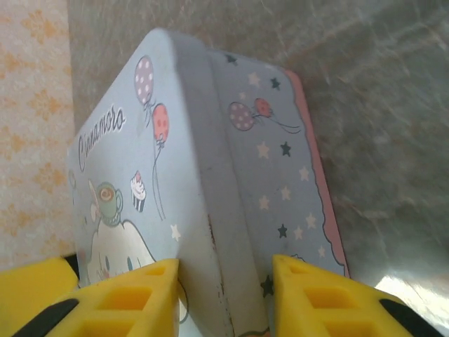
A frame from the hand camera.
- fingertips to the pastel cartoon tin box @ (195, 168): 0.039 m
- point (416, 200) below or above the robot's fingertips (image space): above
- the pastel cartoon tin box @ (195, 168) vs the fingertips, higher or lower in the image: higher
